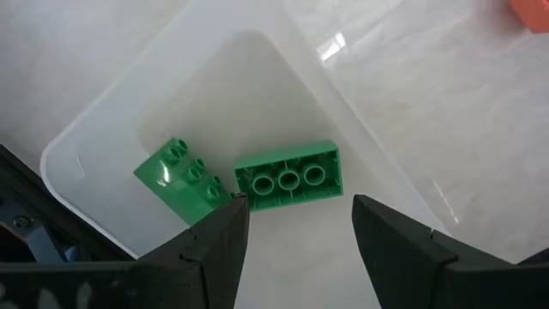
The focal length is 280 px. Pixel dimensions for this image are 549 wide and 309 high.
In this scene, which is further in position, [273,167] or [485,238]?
[485,238]

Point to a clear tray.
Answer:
(102, 136)

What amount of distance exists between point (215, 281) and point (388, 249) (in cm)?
4.8

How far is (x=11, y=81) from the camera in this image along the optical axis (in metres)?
0.170

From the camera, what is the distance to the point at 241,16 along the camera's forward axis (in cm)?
16.2

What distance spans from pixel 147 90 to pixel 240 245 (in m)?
0.131

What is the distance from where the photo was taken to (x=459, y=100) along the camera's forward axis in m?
0.184

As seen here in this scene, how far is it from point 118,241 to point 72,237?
3.1 cm

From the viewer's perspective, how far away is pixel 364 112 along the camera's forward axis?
18.5 centimetres

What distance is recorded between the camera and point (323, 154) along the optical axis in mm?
171

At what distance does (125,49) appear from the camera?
16.6cm

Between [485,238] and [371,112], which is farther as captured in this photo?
[485,238]

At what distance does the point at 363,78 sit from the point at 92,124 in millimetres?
179

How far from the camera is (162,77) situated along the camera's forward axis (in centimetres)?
17.2

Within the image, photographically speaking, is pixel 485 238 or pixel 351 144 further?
pixel 485 238

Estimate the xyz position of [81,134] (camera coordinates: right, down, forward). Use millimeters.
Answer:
(-131, -15, 183)

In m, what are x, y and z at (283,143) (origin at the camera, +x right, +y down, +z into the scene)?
(0.004, -0.009, 0.190)

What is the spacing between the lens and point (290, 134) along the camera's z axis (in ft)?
0.616
